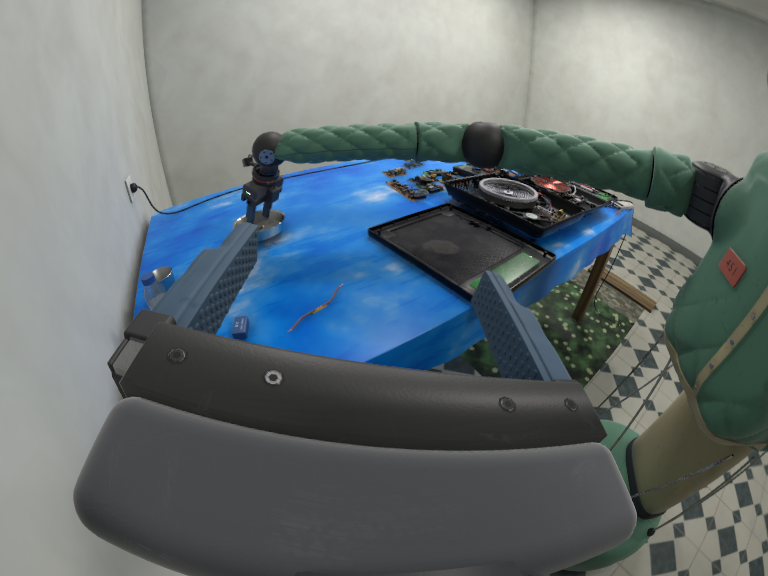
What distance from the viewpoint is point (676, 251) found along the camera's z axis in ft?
7.528

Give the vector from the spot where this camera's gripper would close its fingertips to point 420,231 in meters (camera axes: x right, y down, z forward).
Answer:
(0.102, -0.138, 0.683)

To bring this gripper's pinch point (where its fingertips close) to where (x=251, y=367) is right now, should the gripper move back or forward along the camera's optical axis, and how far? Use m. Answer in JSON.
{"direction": "back", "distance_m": 0.095}

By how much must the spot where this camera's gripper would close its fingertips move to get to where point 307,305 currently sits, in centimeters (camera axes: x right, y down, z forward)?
(-14.1, 4.5, 44.9)

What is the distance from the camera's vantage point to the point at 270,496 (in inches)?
1.48

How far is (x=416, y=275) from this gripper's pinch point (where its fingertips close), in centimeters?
53.4

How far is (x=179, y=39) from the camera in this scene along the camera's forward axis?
1323mm

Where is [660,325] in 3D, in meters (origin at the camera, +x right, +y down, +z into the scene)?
(1.756, 0.238, 1.491)

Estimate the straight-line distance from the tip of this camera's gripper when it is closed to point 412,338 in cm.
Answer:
39.9

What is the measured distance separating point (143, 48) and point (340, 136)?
6.419 ft

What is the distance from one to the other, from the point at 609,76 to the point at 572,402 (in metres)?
3.854

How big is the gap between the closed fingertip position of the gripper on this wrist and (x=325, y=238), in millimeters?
686

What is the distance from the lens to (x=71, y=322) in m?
0.320

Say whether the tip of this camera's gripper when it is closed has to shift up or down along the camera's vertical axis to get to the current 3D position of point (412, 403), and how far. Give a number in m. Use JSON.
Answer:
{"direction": "down", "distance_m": 0.034}

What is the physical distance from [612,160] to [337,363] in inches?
26.66

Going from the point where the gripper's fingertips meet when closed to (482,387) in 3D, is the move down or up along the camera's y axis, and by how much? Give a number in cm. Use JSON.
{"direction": "down", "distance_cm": 3.4}

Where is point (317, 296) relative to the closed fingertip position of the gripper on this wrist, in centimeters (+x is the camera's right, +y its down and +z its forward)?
(-12.6, 2.8, 47.1)

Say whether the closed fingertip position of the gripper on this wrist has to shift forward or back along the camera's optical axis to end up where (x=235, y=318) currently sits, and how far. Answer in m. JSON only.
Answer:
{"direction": "forward", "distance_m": 0.391}

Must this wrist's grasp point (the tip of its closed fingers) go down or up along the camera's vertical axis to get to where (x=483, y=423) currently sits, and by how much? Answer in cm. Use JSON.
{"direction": "down", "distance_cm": 3.9}

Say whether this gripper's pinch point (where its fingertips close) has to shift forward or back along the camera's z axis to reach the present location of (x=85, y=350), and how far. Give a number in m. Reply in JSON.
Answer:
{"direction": "forward", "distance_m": 0.189}
